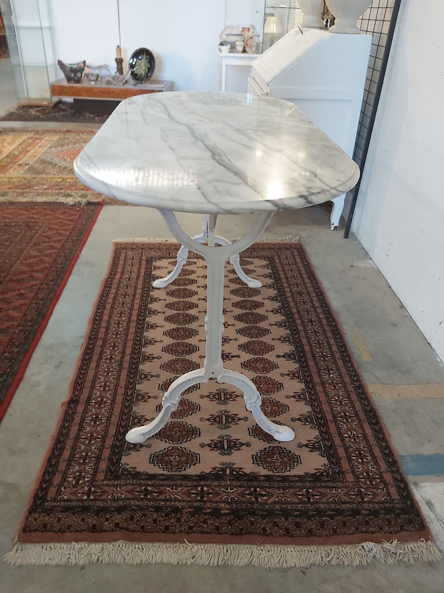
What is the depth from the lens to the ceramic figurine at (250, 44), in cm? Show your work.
Edge pixels: (248, 34), (248, 53)
Real size across the line of sight ≈ 20.1 cm
Size in pixels = 53 - 34 = 19 px
Focal length ≈ 440 px
Distance = focal length · real size / size in pixels = 440 · 20.1 / 19 = 465.5 cm
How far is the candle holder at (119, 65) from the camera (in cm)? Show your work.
Edge pixels: (119, 56), (122, 75)
Real size across the line of sight ≈ 21.4 cm
Size in pixels = √((122 - 119)² + (75 - 56)²) = 19 px
Distance = focal length · real size / size in pixels = 440 · 21.4 / 19 = 495.6 cm
